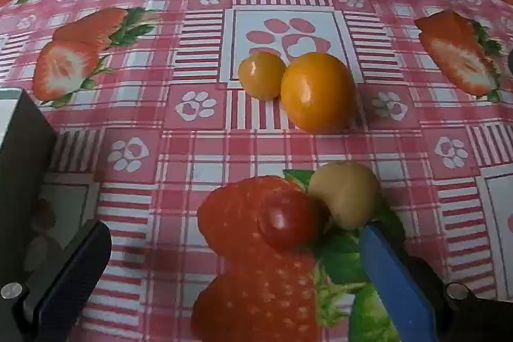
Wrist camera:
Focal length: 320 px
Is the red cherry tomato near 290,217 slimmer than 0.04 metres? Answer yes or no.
Yes
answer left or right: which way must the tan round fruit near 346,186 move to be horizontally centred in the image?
Left
